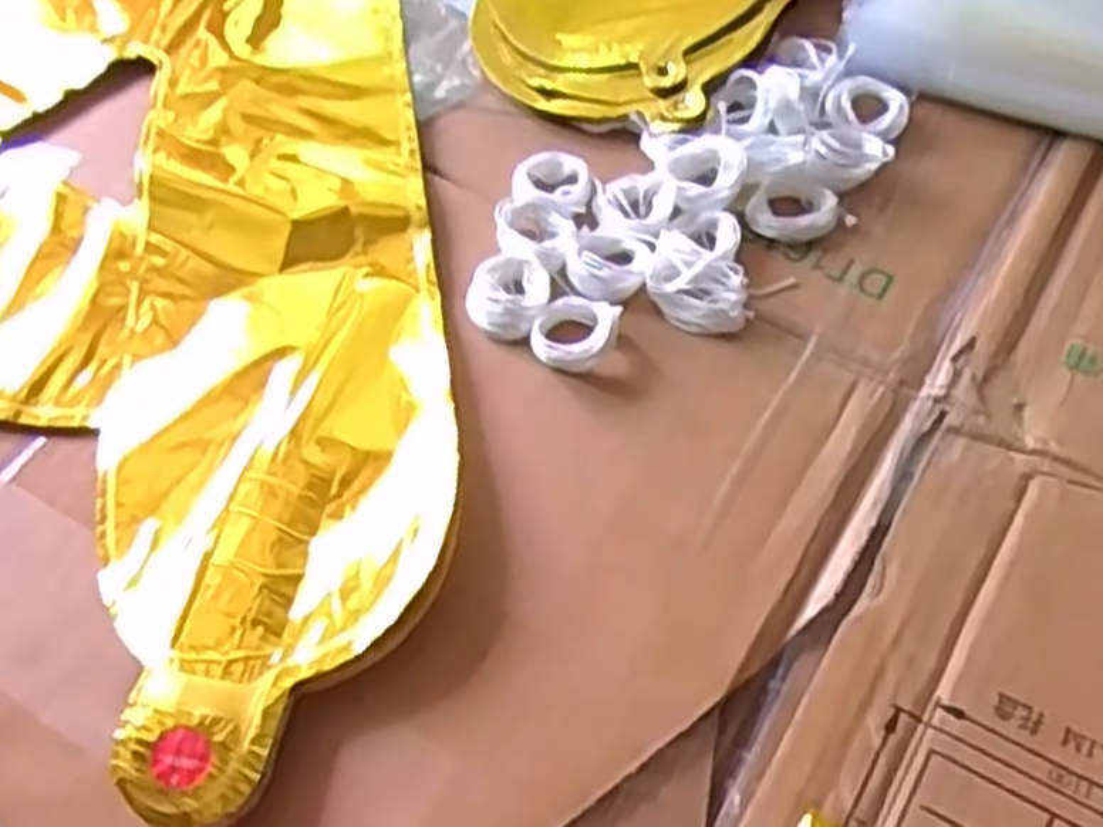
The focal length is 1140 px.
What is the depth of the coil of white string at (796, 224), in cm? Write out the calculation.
Endpoints: (744, 211), (839, 211)
Real span ≈ 3.3 cm
Span in the image = 839 − 744 = 95 px
Depth = focal length × real span / span in the image = 1140 × 3.3 / 95 = 39.6 cm
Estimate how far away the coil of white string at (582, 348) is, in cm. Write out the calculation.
Endpoints: (532, 325), (614, 343)
Real span ≈ 2.7 cm
Span in the image = √((614 − 532)² + (343 − 325)²) = 84 px
Depth = focal length × real span / span in the image = 1140 × 2.7 / 84 = 36.6 cm
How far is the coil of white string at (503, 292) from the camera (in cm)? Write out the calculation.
Endpoints: (507, 254), (507, 341)
Real span ≈ 2.9 cm
Span in the image = 341 − 254 = 87 px
Depth = focal length × real span / span in the image = 1140 × 2.9 / 87 = 38.0 cm
